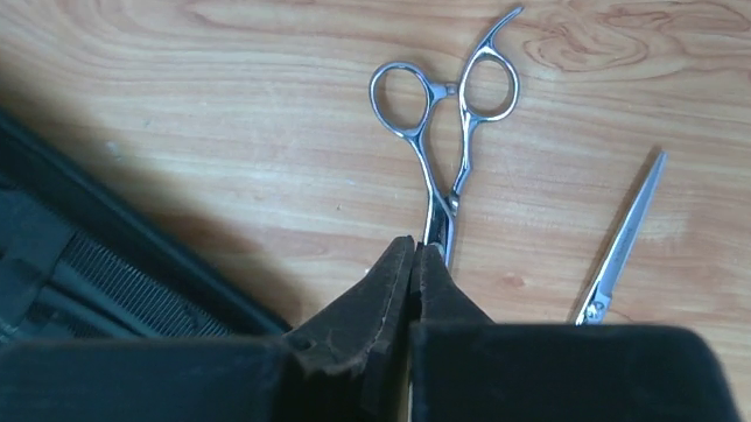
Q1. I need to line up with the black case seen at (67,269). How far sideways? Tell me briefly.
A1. Looks like 0.143 m left.

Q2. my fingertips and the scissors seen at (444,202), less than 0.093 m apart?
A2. yes

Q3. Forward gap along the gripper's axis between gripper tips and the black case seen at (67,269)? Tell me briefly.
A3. 0.021 m ahead.

